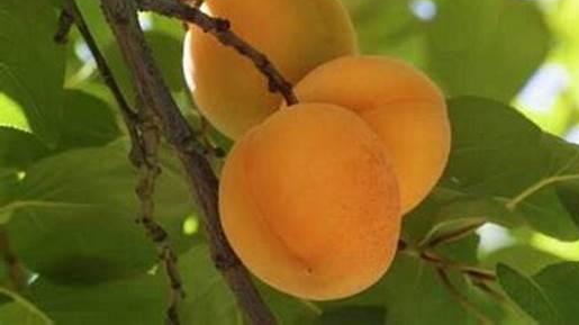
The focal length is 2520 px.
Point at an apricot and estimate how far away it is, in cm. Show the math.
Location: (311, 202)
Opposite edges: (278, 110), (345, 295)
Size in pixels = sqrt((345 - 278)**2 + (295 - 110)**2) = 197 px
True size ~ 4.8 cm
Depth = focal length * true size / size in pixels = 2520 * 4.8 / 197 = 61.4 cm
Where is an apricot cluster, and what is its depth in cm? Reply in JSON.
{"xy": [316, 143], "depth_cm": 61.0}
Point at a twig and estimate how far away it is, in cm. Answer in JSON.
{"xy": [218, 34], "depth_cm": 63.0}
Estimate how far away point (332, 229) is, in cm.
61.0
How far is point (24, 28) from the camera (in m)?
0.67
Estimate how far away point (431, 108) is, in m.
0.65
